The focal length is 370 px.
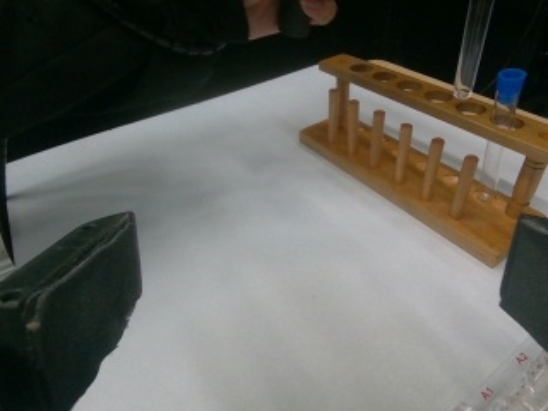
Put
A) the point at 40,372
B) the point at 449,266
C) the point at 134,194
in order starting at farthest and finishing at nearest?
1. the point at 134,194
2. the point at 449,266
3. the point at 40,372

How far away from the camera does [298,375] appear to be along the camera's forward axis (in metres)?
0.225

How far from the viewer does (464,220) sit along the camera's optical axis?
0.962 feet

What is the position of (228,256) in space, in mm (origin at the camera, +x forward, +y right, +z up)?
(306, -37, -41)

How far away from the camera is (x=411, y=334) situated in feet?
0.785

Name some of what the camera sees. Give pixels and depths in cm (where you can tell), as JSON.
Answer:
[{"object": "wooden rack", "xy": [434, 151], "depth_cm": 28.2}, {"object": "clear plastic holder", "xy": [518, 384]}]

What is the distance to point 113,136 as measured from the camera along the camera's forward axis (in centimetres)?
47.7

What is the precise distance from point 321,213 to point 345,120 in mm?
123

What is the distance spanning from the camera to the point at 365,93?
51.1 cm

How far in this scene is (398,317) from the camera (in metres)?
0.249

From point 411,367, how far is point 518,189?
158 millimetres

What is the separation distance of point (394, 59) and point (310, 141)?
4.362 ft

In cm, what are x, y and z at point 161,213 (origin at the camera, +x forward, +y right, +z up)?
(35.4, -10.6, -0.7)

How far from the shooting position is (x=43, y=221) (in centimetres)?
36.0

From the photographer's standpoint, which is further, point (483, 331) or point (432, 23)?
point (432, 23)

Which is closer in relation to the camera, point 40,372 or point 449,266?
point 40,372

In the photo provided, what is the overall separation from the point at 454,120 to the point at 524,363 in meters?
0.192

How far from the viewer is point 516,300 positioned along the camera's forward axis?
0.268ft
